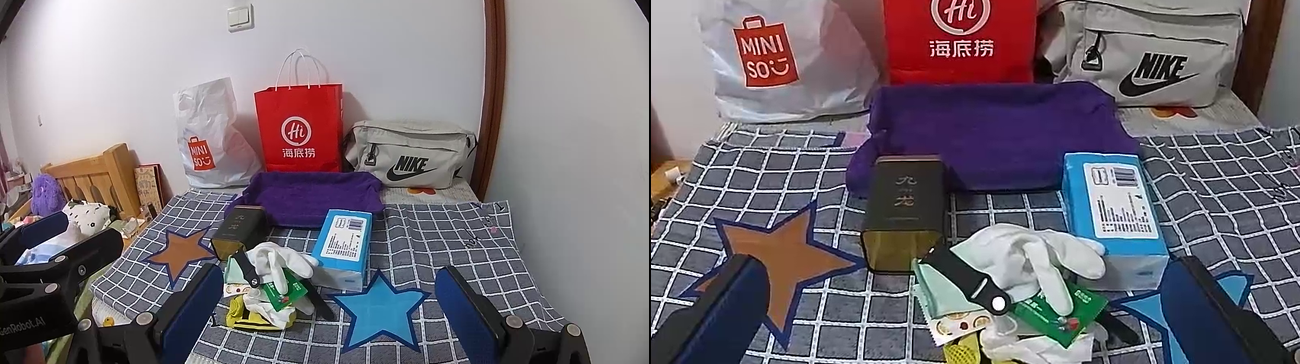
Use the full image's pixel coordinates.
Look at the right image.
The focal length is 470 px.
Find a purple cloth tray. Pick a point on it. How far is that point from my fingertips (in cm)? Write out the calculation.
Where the fingertips would meet: at (965, 248), depth ~ 13.1 cm
Purple cloth tray: at (995, 129), depth ~ 66.8 cm
Ahead = object depth - fingertip depth = 66.8 - 13.1 = 53.7 cm
Right of the fingertips ~ 4.3 cm
Down from the fingertips ~ -2.9 cm
Distance = sqrt(ahead**2 + right**2 + down**2) = sqrt(53.7**2 + 4.3**2 + (-2.9)**2) = 53.9 cm
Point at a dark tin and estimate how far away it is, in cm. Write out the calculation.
Pixel: (906, 212)
Edges: (864, 215), (947, 216)
Size in pixels = sqrt((947 - 864)**2 + (216 - 215)**2) = 83 px
Actual size ~ 7.9 cm
Distance = focal length * actual size / size in pixels = 470 * 7.9 / 83 = 44.7 cm
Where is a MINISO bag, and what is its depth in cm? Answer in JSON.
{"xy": [768, 23], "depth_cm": 56.8}
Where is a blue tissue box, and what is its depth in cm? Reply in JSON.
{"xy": [1115, 216], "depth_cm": 43.7}
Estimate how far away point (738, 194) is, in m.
0.539
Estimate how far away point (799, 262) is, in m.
0.449
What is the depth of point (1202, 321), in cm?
8.6
